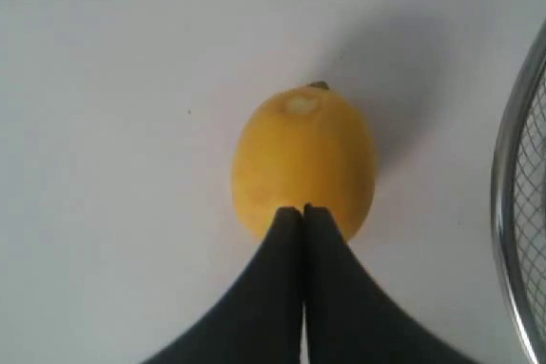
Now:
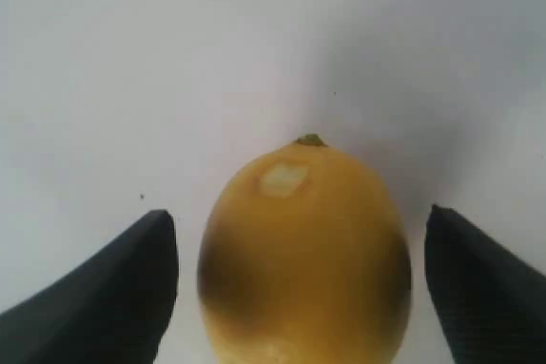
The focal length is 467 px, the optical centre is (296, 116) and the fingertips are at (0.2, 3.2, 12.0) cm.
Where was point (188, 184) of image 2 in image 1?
[216, 107]
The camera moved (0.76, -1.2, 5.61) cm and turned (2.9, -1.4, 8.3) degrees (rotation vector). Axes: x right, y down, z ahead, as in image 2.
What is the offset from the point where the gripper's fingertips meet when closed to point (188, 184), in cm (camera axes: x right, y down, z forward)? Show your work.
Same point in image 1: (216, 107)
Lens distortion: small
Corrected for the turn = (216, 107) rotated by (-2.9, 1.4, -8.3) degrees = (229, 141)
Parallax in y = 141 − 184 = -43 px
Pixels from centre = 141 − 116 = 25 px
Depth = (focal length × move down − pixels from centre × move ahead) ÷ parallax = (467 × (-1.2) − 25 × 5.61) ÷ (-43) = (-560.4 − 140.25) ÷ (-43) = -700.65 ÷ (-43) = 16.3 cm
Right of the camera = (x − centre x) × depth ÷ focal length = (188 − 296) × 16.3 ÷ 467 = -3.8 cm
Down from the camera = (y − centre y) × depth ÷ focal length = (184 − 116) × 16.3 ÷ 467 = 2.4 cm
Offset = (right, down, depth) − fingertips = (-3.8, 2.4, 16.3) − (0.2, 3.2, 12.0) = (-4.0, -0.8, 4.3) cm
Between the fingers? no
